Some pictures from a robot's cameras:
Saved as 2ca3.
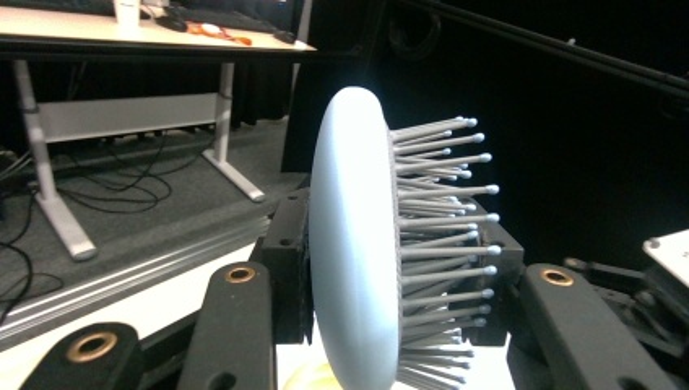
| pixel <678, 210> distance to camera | 95.9 cm |
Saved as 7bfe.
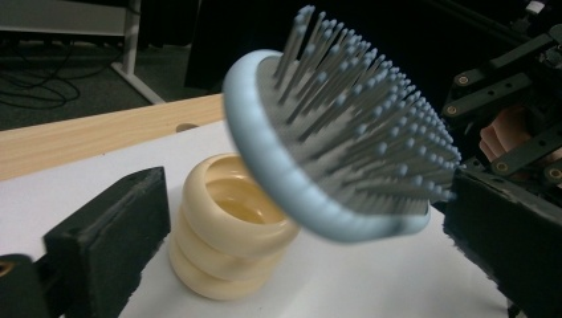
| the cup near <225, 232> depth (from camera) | 20.2 cm |
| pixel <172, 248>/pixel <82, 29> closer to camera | pixel <172, 248> |
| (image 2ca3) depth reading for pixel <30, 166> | 143.4 cm |
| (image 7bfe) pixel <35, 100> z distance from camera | 127.7 cm |
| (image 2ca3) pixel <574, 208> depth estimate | 111.0 cm |
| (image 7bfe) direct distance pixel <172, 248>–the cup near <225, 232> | 7.7 cm |
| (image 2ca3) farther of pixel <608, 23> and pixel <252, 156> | pixel <252, 156> |
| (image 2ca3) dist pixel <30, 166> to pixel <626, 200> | 215.9 cm |
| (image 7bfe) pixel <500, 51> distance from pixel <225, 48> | 117.1 cm |
